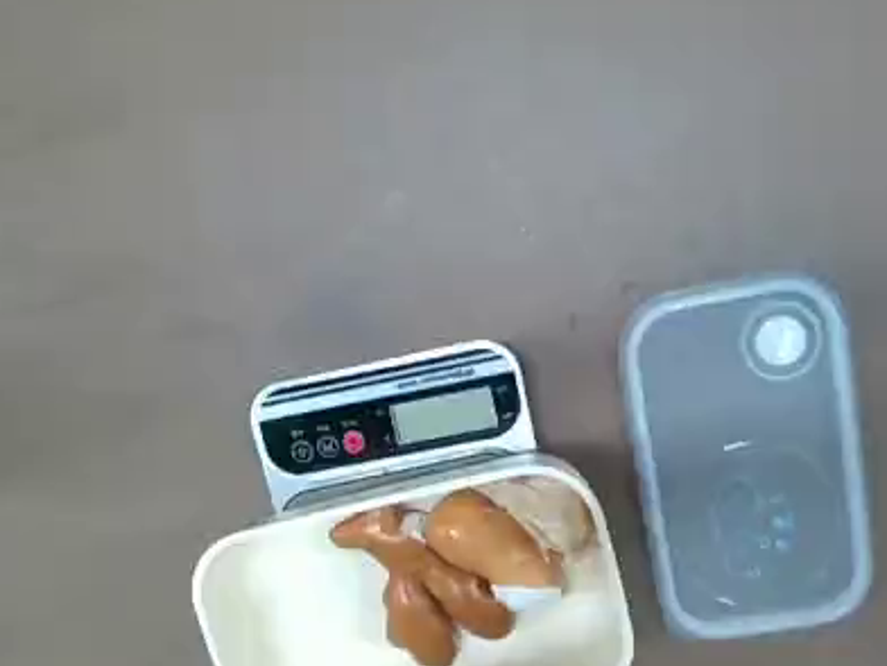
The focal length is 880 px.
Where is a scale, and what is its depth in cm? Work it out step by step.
Position in the image: (340, 429)
Endpoints: (257, 452), (524, 387)
Size in the image = sqrt((524 - 257)**2 + (452 - 387)**2) = 275 px
Actual size ~ 14.7 cm
Depth = focal length * actual size / size in the image = 880 * 14.7 / 275 = 47.0 cm
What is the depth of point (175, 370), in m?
0.48
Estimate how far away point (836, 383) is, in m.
0.45
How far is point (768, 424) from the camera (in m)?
0.46
